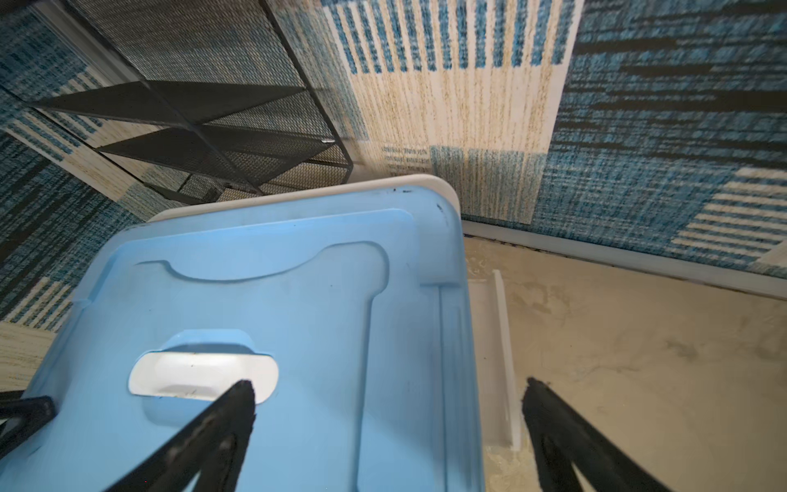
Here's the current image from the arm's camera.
Moving forward 6 cm along where it's aimed, does the hand stay short of the blue lid @ <329, 282>?
=> yep
Identify whether the blue lid @ <329, 282> is left or right of the gripper in the image.
=> left
